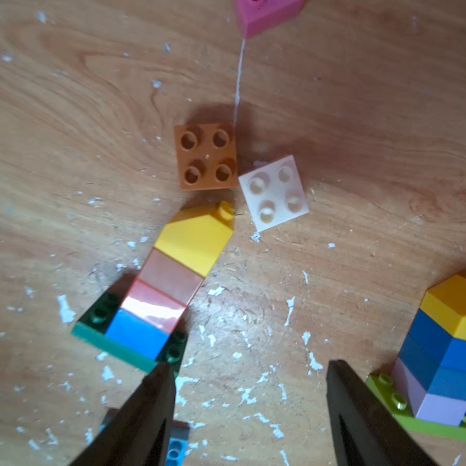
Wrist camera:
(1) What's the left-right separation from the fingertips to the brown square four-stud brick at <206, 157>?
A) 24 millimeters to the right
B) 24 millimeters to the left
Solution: B
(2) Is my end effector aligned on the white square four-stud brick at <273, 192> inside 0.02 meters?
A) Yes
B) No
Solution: B
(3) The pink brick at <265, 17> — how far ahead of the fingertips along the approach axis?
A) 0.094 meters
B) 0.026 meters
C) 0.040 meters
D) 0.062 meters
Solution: A
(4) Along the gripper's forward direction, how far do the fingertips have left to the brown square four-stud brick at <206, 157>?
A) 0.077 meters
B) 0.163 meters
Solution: A
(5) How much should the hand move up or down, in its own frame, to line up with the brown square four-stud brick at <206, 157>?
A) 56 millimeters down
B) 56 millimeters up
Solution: B
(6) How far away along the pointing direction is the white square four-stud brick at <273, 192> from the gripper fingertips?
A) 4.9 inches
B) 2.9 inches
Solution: B
